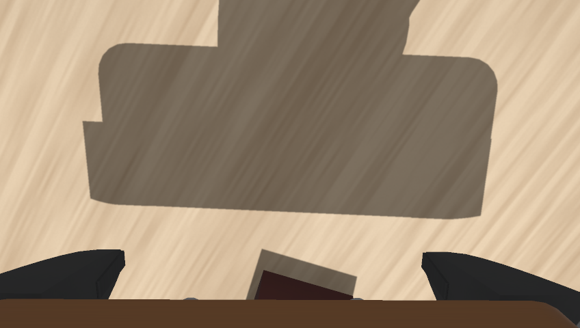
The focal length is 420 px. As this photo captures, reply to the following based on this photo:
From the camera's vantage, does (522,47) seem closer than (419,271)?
Yes

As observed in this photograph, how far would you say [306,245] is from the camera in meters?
0.17

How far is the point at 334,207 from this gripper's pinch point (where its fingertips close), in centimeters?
3.8

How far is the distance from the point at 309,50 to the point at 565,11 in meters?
0.09

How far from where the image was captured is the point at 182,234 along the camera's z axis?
0.556ft

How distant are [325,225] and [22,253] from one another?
0.415ft

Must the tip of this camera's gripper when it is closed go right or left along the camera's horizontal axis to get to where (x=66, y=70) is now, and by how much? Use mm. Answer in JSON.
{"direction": "left", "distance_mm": 78}

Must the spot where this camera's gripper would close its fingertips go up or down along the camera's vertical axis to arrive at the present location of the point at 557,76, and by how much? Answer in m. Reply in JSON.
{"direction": "up", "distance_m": 0.063}

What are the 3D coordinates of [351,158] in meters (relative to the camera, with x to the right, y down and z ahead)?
(0.023, -0.002, 0.160)

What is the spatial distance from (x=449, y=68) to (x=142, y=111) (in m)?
0.11

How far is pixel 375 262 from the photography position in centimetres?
17.0

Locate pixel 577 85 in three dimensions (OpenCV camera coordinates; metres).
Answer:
(0.104, -0.028, 0.151)

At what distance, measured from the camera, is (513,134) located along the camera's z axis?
0.511 feet

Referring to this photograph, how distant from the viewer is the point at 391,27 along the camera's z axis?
0.485 ft

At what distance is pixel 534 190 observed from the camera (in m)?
0.16

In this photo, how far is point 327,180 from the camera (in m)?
0.16

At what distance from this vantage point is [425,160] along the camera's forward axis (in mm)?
159

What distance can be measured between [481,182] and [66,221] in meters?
0.17

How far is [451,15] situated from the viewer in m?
0.15

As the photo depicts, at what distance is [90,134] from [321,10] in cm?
9.9

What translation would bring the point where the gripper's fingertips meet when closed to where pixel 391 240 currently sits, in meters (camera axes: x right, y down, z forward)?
(0.046, -0.001, 0.030)

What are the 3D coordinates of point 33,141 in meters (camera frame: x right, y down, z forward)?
(-0.099, -0.009, 0.162)
